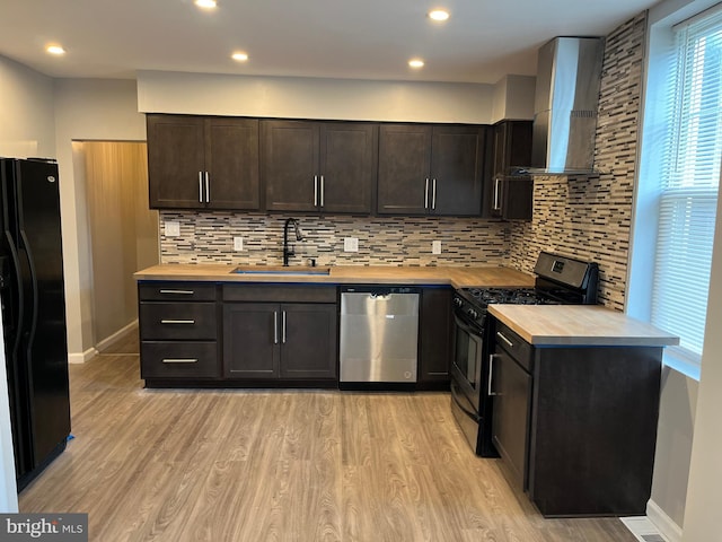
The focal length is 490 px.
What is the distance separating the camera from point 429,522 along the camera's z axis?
90.3 inches

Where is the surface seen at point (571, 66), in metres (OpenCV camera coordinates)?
(1.25, -1.22, 2.90)

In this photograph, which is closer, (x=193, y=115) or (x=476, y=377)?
(x=476, y=377)

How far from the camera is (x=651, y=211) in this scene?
99.3 inches

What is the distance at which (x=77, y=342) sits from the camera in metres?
4.41

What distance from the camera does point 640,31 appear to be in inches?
99.7

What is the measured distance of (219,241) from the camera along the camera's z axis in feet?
14.1

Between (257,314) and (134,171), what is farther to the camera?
(134,171)

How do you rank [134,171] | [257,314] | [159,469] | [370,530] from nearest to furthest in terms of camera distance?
[370,530], [159,469], [257,314], [134,171]

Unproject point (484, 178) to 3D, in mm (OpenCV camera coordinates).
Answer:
(1024, -762, 4047)

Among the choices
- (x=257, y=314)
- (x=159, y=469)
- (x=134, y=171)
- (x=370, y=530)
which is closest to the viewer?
(x=370, y=530)

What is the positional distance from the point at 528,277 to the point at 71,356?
4.04 m

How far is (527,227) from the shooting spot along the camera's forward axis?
157 inches

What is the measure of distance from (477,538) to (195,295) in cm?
257

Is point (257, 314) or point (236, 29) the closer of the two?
point (236, 29)

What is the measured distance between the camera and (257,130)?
3910 mm

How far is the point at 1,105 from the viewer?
3.45 m

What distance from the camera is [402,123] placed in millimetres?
3984

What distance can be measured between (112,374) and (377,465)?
2.62 meters

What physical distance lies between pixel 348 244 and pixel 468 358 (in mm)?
1663

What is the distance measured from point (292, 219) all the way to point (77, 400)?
2.17 metres

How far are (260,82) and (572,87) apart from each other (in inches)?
91.2

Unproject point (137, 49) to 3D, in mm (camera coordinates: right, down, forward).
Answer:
(-1494, -1479, 3256)
